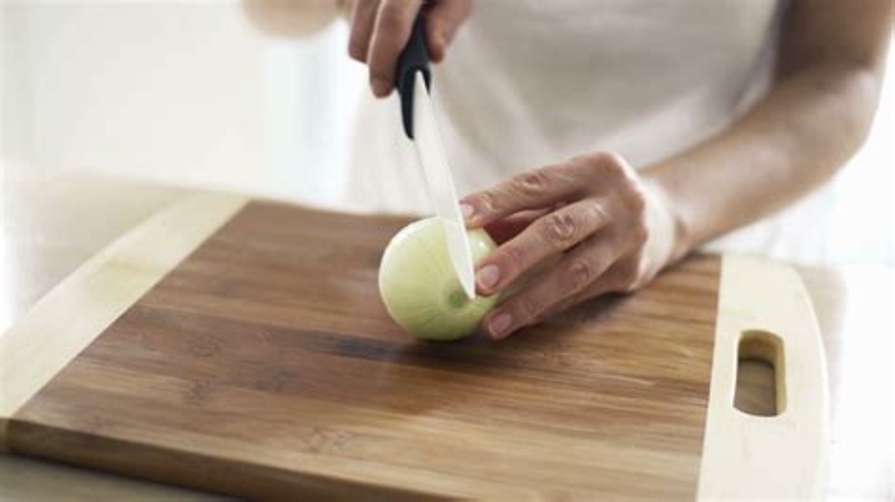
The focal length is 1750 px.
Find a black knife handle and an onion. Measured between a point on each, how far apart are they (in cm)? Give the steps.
Black knife handle: at (408, 72), depth ≈ 114.0 cm
Onion: at (431, 282), depth ≈ 107.6 cm
Gap in the image plane ≈ 13.6 cm
Depth gap = 114.0 - 107.6 = 6.4 cm
Distance = sqrt(gap in the image plane^2 + depth gap^2) = sqrt(13.6^2 + 6.4^2) = 15.0 cm
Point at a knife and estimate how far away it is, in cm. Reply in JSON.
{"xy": [433, 151], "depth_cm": 109.3}
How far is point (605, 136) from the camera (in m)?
1.390
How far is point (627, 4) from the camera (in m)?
1.346
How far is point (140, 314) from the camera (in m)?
1.122
